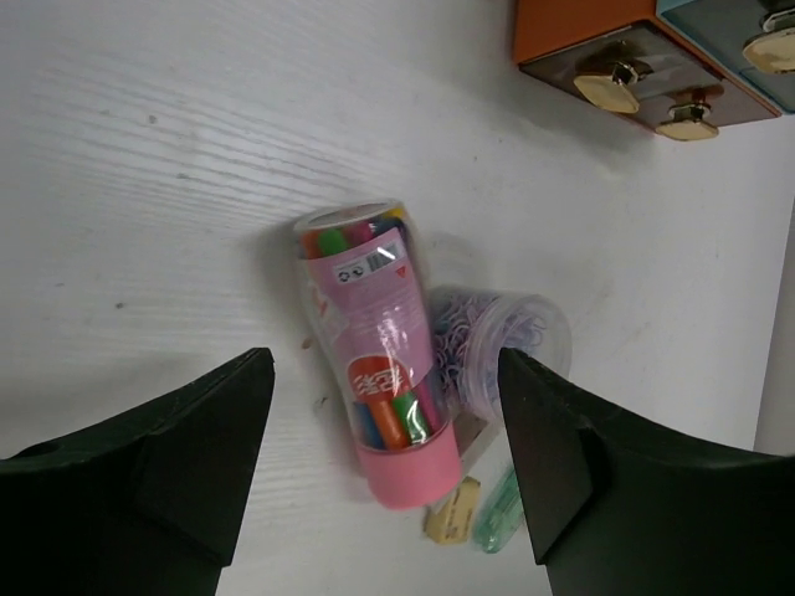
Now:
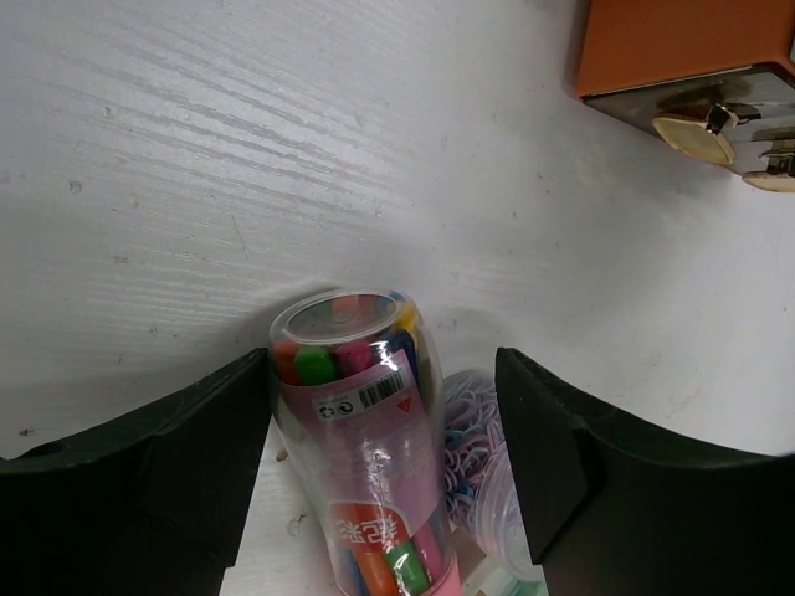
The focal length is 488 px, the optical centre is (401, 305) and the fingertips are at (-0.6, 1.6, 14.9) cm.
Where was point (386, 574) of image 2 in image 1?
[397, 421]
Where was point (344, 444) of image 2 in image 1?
[358, 303]
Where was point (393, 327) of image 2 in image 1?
[387, 213]
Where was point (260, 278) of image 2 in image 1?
[283, 198]
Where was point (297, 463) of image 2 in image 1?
[320, 337]
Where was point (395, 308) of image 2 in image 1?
[388, 204]
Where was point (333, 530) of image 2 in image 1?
[351, 391]
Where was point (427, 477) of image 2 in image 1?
[422, 337]
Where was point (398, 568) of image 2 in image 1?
[406, 415]
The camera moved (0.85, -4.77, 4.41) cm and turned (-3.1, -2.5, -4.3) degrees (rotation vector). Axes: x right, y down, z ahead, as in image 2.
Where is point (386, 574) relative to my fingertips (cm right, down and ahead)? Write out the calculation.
Same point in image 1: (397, 421)
Lens distortion: small
Without the rotation = (397, 421) rotated by (3.1, 2.5, 4.3) degrees = (411, 394)
Disparity in y = 394 - 574 = -180 px
Pixels from centre = 394 - 305 = 89 px
Depth = (focal length × move down - pixels from centre × move ahead) / disparity = (488 × (-4.77) - 89 × 4.41) / (-180) = (-2327.76 - 392.49) / (-180) = -2720.25 / (-180) = 15.1 cm
Right of the camera = (x - centre x) × depth / focal length = (386 - 401) × 15.1 / 488 = -0.5 cm
Down from the camera = (y - centre y) × depth / focal length = (574 - 305) × 15.1 / 488 = 8.3 cm
Offset = (right, down, depth) - fingertips = (-0.5, 8.3, 15.1) - (-0.6, 1.6, 14.9) = (0.1, 6.7, 0.2) cm
If I closed now, would that point be between the fingertips? no
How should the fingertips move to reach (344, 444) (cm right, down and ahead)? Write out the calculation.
Same point in image 1: (358, 303)
Lens distortion: small
Without the rotation = (358, 303) rotated by (3.1, 2.5, 4.3) degrees = (381, 274)
Disparity in y = 274 - 444 = -170 px
Pixels from centre = 274 - 305 = -31 px
Depth = (focal length × move down - pixels from centre × move ahead) / disparity = (488 × (-4.77) - (-31) × 4.41) / (-170) = (-2327.76 - (-136.71)) / (-170) = -2191.05 / (-170) = 12.9 cm
Right of the camera = (x - centre x) × depth / focal length = (344 - 401) × 12.9 / 488 = -1.5 cm
Down from the camera = (y - centre y) × depth / focal length = (444 - 305) × 12.9 / 488 = 3.7 cm
Offset = (right, down, depth) - fingertips = (-1.5, 3.7, 12.9) - (-0.6, 1.6, 14.9) = (-0.9, 2.1, -2.0) cm
If I closed now, would that point be between the fingertips? maybe
